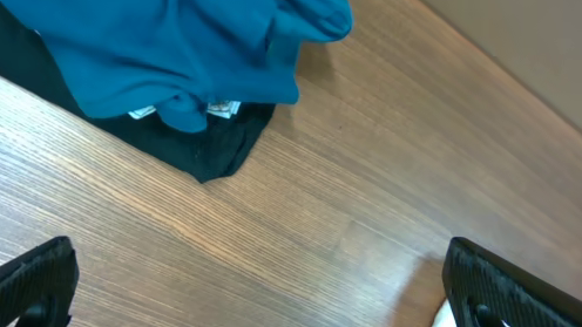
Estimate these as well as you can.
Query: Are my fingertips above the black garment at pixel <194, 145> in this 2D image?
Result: No.
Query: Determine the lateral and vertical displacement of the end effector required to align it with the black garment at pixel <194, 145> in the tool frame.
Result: 5.9 cm to the left, then 9.2 cm down.
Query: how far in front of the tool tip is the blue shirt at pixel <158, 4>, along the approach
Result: 19.0 cm.
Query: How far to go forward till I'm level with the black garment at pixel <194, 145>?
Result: 21.6 cm.
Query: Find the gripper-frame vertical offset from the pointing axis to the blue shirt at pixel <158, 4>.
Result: 3.1 cm up.
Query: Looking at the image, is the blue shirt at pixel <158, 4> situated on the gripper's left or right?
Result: Left.
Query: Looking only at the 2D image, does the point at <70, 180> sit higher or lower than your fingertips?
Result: Higher.
